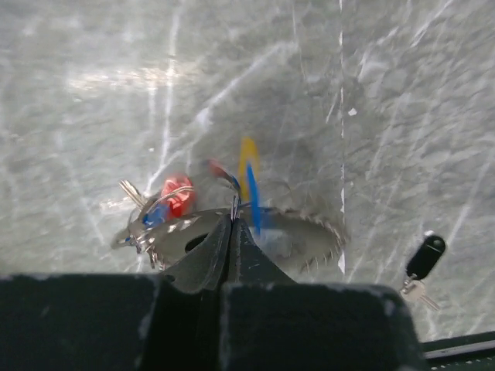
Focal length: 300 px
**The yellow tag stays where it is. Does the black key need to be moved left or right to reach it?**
left

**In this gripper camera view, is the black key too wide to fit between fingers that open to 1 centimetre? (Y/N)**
Y

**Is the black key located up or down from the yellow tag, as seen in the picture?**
down

